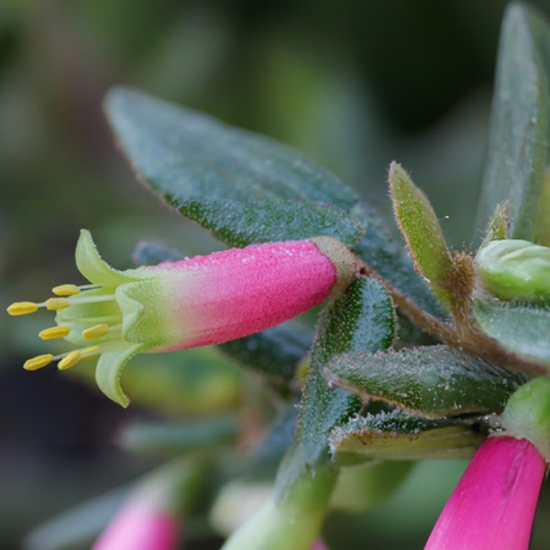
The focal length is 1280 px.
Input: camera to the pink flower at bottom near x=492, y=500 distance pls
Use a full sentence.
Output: In camera coordinates, the pink flower at bottom near x=492, y=500 has a depth of 10.3cm.
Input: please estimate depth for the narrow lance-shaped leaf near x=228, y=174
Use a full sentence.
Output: The narrow lance-shaped leaf near x=228, y=174 appears at a camera distance of 13.8cm.
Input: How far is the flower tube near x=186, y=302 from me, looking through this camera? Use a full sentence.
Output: From the viewpoint of this photo, the flower tube near x=186, y=302 is 10.7cm away.
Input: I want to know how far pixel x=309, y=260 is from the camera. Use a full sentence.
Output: Pixel x=309, y=260 appears at a camera distance of 11.0cm.
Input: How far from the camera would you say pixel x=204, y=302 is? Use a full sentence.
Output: The depth of pixel x=204, y=302 is 10.7cm.
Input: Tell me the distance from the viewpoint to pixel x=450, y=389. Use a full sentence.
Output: Pixel x=450, y=389 lies at roughly 10.5cm from the camera.
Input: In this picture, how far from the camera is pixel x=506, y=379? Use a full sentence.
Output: Pixel x=506, y=379 lies at roughly 11.0cm from the camera.
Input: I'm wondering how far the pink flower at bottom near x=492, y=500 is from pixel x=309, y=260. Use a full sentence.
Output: The segment joining pixel x=309, y=260 and the pink flower at bottom near x=492, y=500 has a length of 2.5cm.
